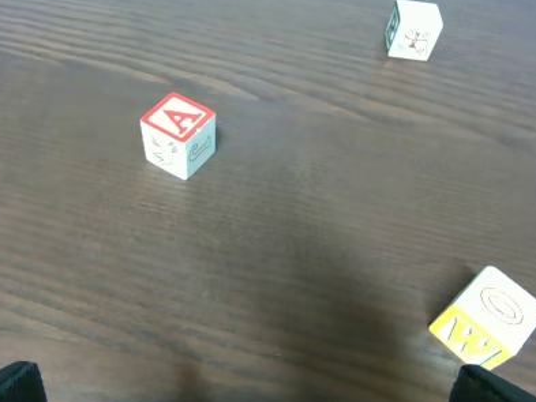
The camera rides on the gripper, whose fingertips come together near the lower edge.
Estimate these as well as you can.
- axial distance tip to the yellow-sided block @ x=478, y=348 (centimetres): 7.8
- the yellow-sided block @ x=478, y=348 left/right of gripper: right
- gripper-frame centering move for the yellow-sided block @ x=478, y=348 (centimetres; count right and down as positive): (10.2, 5.7)
